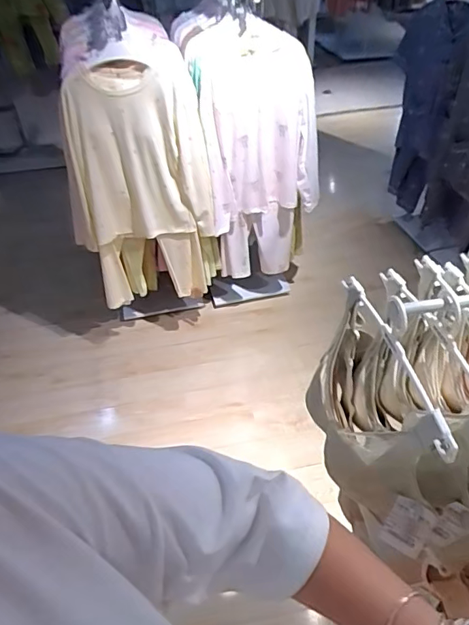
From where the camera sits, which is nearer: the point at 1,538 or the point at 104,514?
the point at 1,538

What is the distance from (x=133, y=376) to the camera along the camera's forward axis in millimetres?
2112

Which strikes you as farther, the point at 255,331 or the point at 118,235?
the point at 255,331

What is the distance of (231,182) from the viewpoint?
6.206 feet

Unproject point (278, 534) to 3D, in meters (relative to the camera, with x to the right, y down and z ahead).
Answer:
(0.036, 0.181, 0.395)

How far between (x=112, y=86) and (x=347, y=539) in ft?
5.143

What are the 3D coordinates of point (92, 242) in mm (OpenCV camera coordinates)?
(-534, -264, 1820)

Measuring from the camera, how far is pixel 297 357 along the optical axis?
7.097 ft

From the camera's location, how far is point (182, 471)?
1.287 ft

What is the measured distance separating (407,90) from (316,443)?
5.735 feet

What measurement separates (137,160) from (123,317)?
0.847 metres

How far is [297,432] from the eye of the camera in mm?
1854

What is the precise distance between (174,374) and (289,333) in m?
0.575

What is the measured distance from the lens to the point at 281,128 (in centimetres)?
183.0

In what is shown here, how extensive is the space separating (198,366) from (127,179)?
2.726 ft

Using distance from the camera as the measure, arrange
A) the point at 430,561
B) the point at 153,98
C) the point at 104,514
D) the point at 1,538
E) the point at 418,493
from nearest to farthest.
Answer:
1. the point at 1,538
2. the point at 104,514
3. the point at 418,493
4. the point at 430,561
5. the point at 153,98

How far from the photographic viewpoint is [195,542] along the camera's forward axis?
0.361 meters

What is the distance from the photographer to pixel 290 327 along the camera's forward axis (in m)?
2.306

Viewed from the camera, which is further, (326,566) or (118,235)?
(118,235)

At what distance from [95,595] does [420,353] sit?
520 millimetres

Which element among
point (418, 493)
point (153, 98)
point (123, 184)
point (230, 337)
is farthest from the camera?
point (230, 337)

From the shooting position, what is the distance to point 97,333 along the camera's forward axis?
2280 mm

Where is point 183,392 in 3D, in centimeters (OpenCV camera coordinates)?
(-21.1, 33.0, 199.7)
